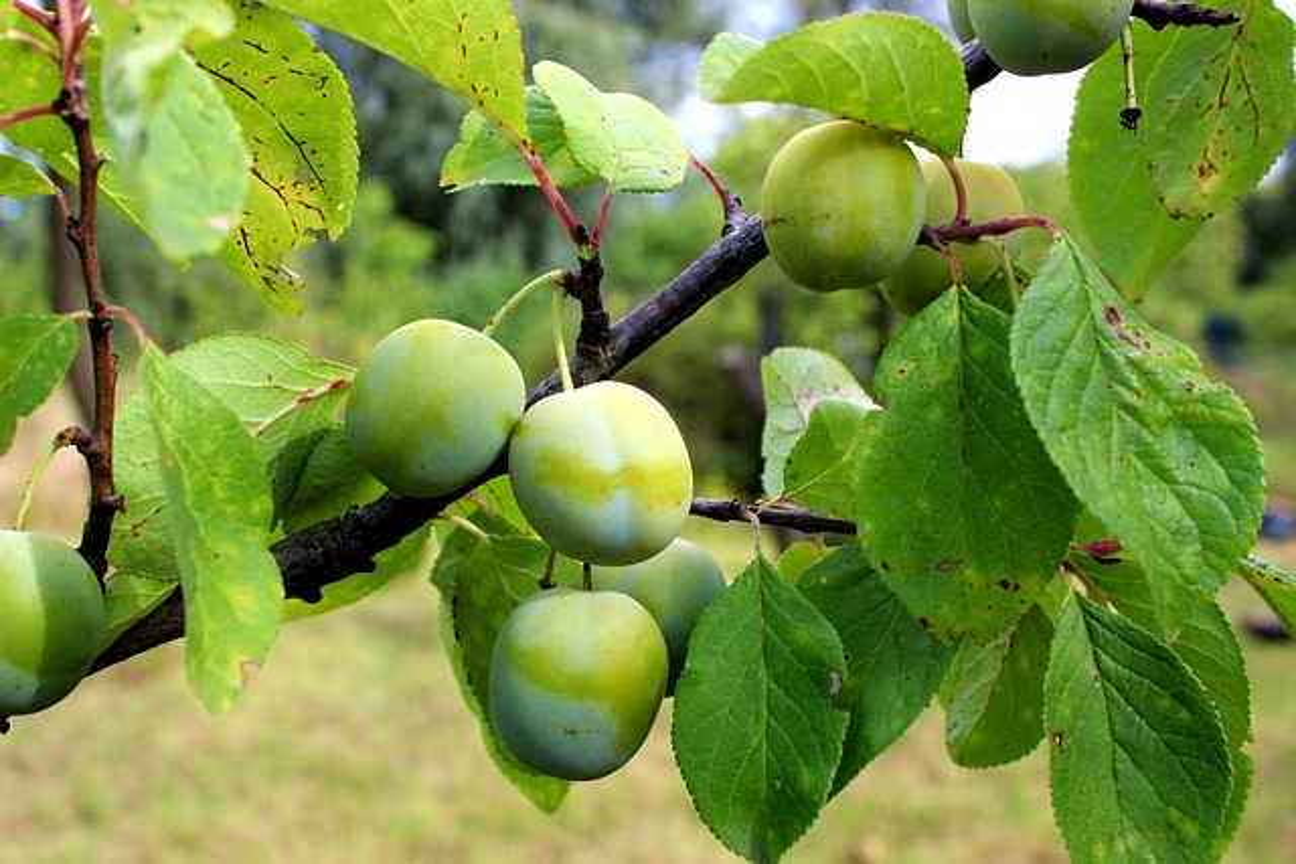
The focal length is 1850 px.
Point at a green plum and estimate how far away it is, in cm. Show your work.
Position in the image: (578, 680)
Edge pixels: (549, 773), (604, 591)
Size in the image = sqrt((604 - 549)^2 + (773 - 591)^2) = 190 px
Actual size ≈ 4.2 cm
Distance from the camera = focal length * actual size / size in the image = 1850 * 4.2 / 190 = 40.9 cm
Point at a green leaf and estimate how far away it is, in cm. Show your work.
Position in the image: (1139, 434)
Edge pixels: (1041, 268), (1224, 575)
Size in the image = sqrt((1224 - 1041)^2 + (575 - 268)^2) = 357 px
Actual size ≈ 7.1 cm
Distance from the camera = focal length * actual size / size in the image = 1850 * 7.1 / 357 = 36.8 cm
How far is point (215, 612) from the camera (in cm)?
33.5
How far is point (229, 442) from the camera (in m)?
0.360
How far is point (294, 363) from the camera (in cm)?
43.1
